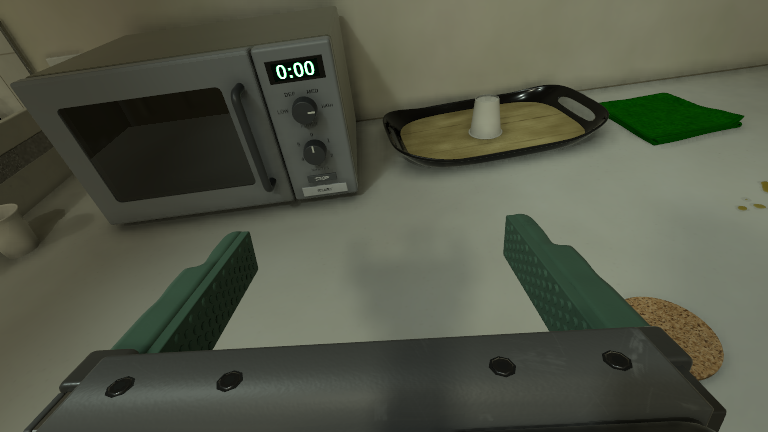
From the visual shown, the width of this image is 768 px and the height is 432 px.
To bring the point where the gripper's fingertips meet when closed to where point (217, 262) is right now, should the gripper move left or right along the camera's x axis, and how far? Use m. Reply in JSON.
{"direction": "left", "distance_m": 0.059}

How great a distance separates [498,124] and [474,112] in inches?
2.23

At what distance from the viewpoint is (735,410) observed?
1.075 ft

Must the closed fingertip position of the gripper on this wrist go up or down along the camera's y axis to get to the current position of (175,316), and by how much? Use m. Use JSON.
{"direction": "down", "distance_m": 0.018}

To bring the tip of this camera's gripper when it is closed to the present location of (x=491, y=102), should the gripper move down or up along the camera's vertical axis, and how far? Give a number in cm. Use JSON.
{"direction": "up", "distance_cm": 24.1}

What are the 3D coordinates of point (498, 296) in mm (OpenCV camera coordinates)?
(142, 100, 456)

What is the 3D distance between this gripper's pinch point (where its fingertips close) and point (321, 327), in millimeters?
321

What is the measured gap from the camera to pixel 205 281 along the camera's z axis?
0.125 meters

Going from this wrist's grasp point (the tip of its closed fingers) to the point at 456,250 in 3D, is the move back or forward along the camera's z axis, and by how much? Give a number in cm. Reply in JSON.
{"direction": "forward", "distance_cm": 36.6}

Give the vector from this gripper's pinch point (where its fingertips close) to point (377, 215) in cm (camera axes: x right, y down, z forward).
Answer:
(-0.8, -1.3, 45.3)

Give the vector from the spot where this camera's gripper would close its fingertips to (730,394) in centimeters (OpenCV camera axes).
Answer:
(32.2, 15.3, 17.5)

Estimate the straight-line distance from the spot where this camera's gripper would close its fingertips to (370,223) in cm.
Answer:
43.9

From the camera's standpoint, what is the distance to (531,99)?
0.909 m

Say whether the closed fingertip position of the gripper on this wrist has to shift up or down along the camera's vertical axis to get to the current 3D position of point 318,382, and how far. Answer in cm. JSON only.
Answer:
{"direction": "down", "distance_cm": 1.8}

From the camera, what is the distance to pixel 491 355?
0.070 metres

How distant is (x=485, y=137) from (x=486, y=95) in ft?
0.293

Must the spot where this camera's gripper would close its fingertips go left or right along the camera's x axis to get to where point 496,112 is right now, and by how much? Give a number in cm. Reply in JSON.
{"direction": "right", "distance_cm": 23.4}

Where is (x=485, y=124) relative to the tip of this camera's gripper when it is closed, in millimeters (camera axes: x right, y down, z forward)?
(214, -203, 601)

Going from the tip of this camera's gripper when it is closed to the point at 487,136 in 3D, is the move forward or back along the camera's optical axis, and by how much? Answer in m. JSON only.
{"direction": "forward", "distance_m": 0.614}

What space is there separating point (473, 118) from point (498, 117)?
51 millimetres
